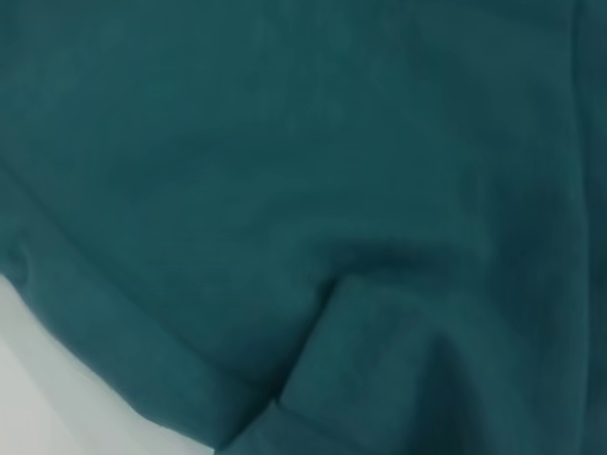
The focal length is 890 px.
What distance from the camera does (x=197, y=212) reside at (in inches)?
9.03

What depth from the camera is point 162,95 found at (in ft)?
0.77

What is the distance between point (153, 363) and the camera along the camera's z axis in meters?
0.21

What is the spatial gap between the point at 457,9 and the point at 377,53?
0.03 meters

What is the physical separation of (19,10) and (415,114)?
11.2cm

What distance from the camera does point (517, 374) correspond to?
224mm

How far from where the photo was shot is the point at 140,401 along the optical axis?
0.698 feet

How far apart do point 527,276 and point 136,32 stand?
12.2 cm

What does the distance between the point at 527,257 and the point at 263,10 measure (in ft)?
0.32

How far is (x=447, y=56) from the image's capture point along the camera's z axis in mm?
258

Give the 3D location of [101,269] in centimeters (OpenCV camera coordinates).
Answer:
(-5.0, 1.0, 21.9)

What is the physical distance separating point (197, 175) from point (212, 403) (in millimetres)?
59

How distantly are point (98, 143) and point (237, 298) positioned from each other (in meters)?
0.05

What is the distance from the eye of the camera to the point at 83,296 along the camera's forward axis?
215 millimetres

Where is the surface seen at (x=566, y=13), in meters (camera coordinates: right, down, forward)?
(0.076, -0.062, 0.264)

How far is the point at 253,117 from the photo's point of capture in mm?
241

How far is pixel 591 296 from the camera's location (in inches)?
9.41

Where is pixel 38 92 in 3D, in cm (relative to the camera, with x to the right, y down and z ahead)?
(-6.8, -3.5, 22.5)
